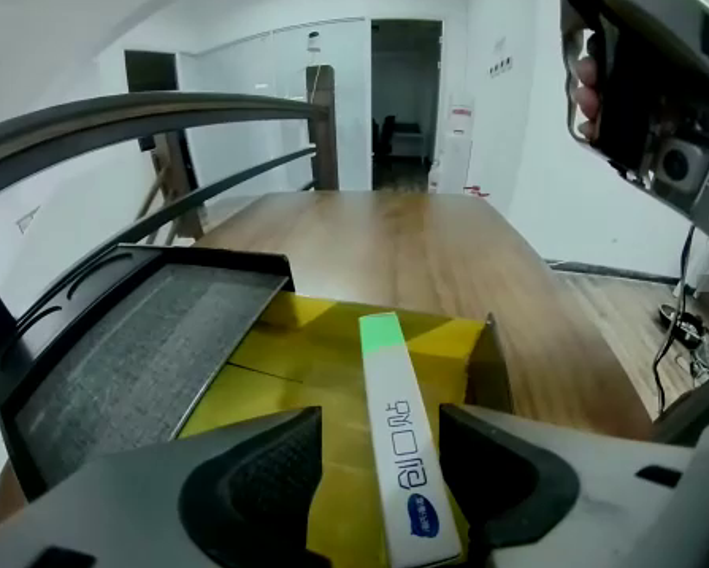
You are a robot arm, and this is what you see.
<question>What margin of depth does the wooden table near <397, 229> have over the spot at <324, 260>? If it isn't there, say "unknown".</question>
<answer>7.7 centimeters</answer>
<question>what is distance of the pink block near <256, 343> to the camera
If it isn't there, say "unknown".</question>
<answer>unknown</answer>
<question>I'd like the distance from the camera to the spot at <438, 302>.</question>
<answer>26.3 centimeters</answer>
